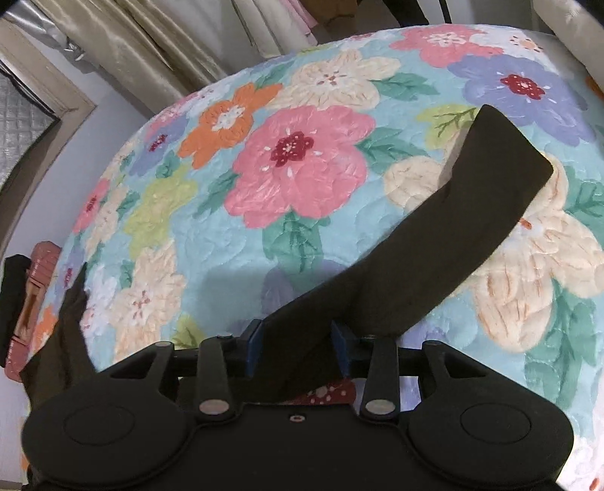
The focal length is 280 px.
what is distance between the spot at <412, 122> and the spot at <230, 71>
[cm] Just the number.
112.3
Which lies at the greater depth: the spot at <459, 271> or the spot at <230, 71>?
spot at <230, 71>
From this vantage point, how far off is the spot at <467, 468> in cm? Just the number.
3.2
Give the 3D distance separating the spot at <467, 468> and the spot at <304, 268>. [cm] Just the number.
15.7
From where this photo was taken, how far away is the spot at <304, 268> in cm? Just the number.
18.4
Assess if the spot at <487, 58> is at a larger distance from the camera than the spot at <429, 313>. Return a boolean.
true
